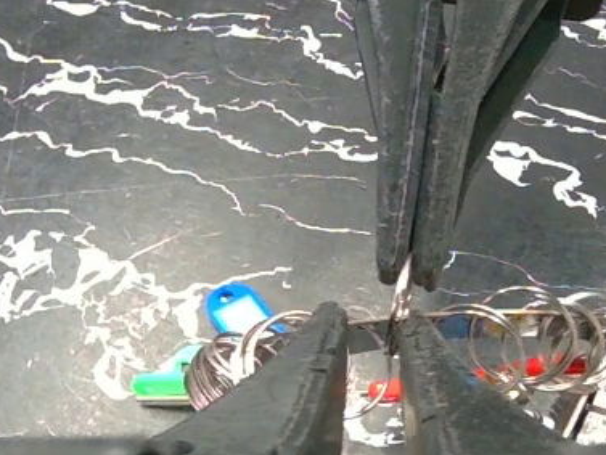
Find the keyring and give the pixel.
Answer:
(401, 307)

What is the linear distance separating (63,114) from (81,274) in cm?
9.6

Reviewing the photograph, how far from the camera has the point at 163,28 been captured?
0.40 m

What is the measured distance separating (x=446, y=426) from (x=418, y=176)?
0.196 ft

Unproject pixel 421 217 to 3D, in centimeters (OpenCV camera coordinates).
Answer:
(2.3, -0.2, 13.1)

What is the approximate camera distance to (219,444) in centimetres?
7.6

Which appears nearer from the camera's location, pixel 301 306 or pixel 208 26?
pixel 301 306

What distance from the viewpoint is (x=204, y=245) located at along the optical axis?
0.32 m

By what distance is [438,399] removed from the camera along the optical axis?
9.0 centimetres

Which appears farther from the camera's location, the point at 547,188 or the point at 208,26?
the point at 208,26

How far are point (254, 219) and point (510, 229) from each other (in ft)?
0.38

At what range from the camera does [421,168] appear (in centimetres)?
12.9

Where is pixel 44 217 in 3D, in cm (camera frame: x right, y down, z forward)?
(-11.9, -0.4, 33.8)

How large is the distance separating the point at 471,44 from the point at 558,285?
19.6cm

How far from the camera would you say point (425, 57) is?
0.12 m

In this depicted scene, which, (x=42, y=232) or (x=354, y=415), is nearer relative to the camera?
(x=354, y=415)

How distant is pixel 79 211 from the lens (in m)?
0.34

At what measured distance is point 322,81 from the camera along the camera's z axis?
36.3 centimetres
